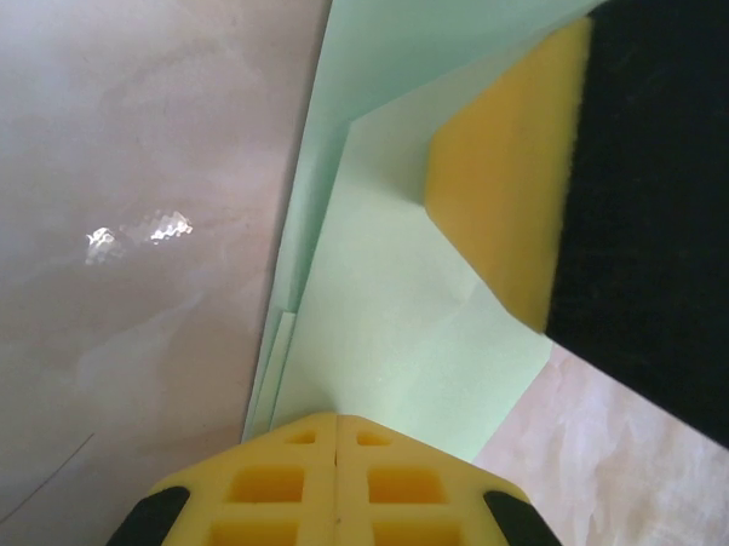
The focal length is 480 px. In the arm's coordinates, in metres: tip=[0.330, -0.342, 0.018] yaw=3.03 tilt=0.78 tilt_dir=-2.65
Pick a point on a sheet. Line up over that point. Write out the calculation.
Sheet: pixel (402, 321)
Where the gripper would land: (327, 433)
Error right in the image ~ 0.020 m
Error up in the image ~ 0.021 m
Image right, in the arm's axes = (cos(yaw), sin(yaw)) = (cos(3.03), sin(3.03)) = (-0.994, 0.111)
Image up, in the arm's axes = (-sin(yaw), cos(yaw)) = (-0.111, -0.994)
Move = error right * image right + error up * image up = 0.020 * (-0.994, 0.111) + 0.021 * (-0.111, -0.994) = (-0.022, -0.019) m
Target = tip + move = (0.330, -0.342) + (-0.022, -0.019) = (0.308, -0.361) m
Length of the move = sqrt((-0.022)**2 + (-0.019)**2) = 0.029 m
Lined up before the move (within 0.02 m)? 0.029 >= 0.02, so no
